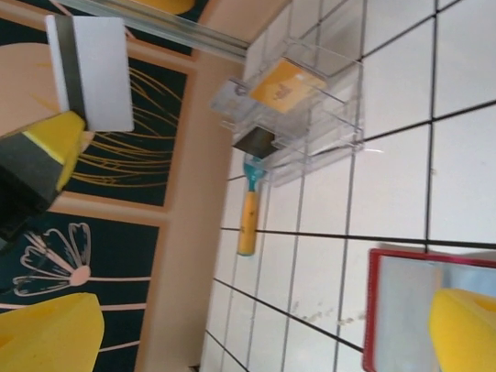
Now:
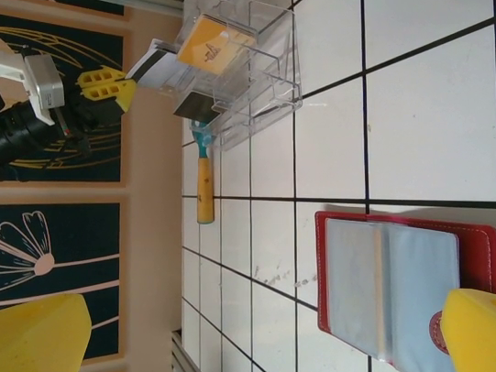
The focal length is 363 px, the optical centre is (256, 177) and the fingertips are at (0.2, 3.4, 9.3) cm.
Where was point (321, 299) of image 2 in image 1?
[368, 338]
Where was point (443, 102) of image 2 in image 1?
out of view
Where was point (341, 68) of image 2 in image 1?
[407, 116]
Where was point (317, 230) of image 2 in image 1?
[370, 267]
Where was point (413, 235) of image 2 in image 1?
[479, 274]
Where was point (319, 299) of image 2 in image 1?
[366, 338]
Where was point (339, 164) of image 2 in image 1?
[399, 205]
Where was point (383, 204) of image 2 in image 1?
[444, 246]
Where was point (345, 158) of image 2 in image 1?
[405, 200]
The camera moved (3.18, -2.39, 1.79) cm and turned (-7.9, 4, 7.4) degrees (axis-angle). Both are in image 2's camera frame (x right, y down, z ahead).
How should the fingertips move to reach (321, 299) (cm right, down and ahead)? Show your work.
In image 1: (368, 338)
Lens distortion: small
With the camera's turn undone = (368, 338) rotated by (7.9, -4, -7.4) degrees = (352, 266)
Disparity in y = 266 - 299 = -33 px
Pixels from centre = 266 - 177 = 89 px
Depth = (focal length · move down - pixels from centre · move ahead) / disparity = (363 · (-2.39) - 89 · 1.79) / (-33) = (-867.57 - 159.31) / (-33) = -1026.88 / (-33) = 31.1 cm
Right of the camera = (x - centre x) · depth / focal length = (321 - 256) · 31.1 / 363 = 5.6 cm
Down from the camera = (y - centre y) · depth / focal length = (299 - 177) · 31.1 / 363 = 10.5 cm
From the fingertips = (right, down, depth) - fingertips = (5.6, 10.5, 31.1) - (0.2, 3.4, 9.3) = (5.4, 7.1, 21.8) cm
If I closed now, would that point be between the fingertips? no
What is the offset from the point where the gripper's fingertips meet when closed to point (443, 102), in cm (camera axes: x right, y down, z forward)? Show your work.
In image 1: out of view, so can't triangulate
Depth by eye ≈ 22.0 cm
Right of the camera = (x - centre x) · depth / focal length = (443 - 256) · 22.0 / 363 = 11.3 cm
Down from the camera = (y - centre y) · depth / focal length = (102 - 177) · 22.0 / 363 = -4.5 cm
From the fingertips = (right, down, depth) - fingertips = (11.3, -4.5, 22.0) - (0.2, 3.4, 9.3) = (11.1, -7.9, 12.7) cm
If I closed now, would that point be between the fingertips? no
